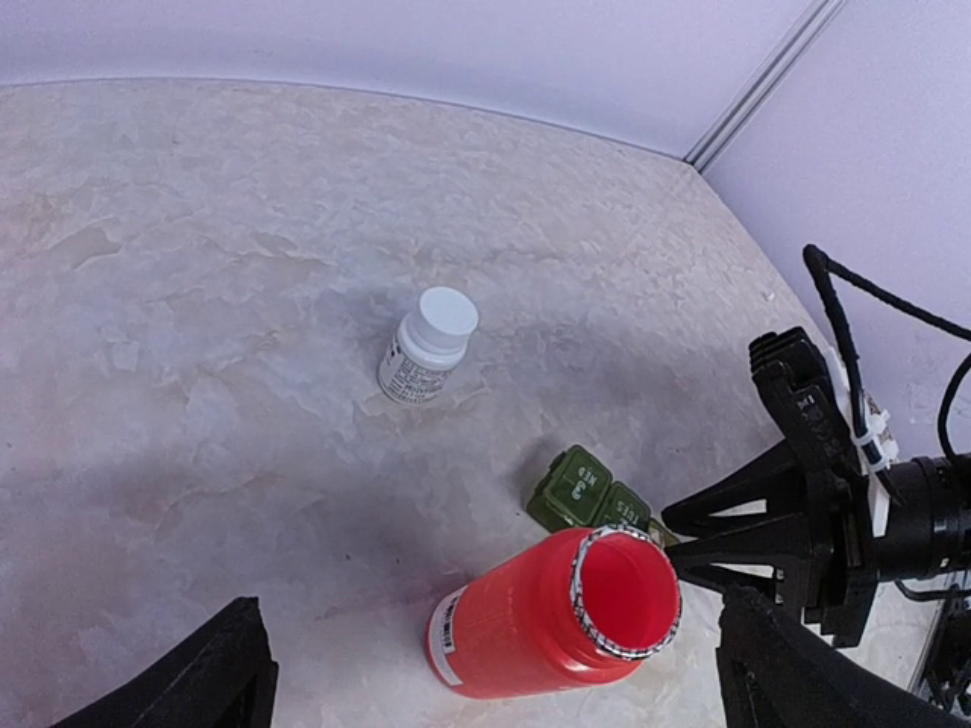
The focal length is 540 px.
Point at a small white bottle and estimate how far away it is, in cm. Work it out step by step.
Location: (430, 342)
Endpoints: (397, 326), (455, 365)
Span in pixels = sqrt((455 - 397)^2 + (365 - 326)^2) = 70 px
Real span ≈ 3.2 cm
Depth = focal length * real span / span in pixels = 540 * 3.2 / 70 = 24.7 cm
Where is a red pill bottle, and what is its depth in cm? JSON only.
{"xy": [571, 615], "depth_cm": 13.2}
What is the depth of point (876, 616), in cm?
35.2
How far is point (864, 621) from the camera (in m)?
0.173
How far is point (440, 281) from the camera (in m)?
0.338
